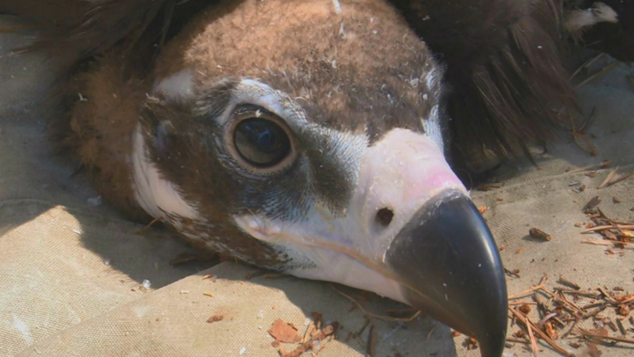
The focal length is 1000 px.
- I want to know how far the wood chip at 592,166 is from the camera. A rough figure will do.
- 34 cm, roughly.
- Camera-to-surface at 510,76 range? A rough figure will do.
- Depth: 32 cm.
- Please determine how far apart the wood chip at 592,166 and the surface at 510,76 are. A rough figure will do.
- That's roughly 5 cm.
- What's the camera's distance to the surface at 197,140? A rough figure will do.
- Depth: 28 cm.
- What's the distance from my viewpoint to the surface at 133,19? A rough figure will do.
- 28 cm, roughly.
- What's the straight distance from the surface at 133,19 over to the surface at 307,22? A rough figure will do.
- I get 5 cm.
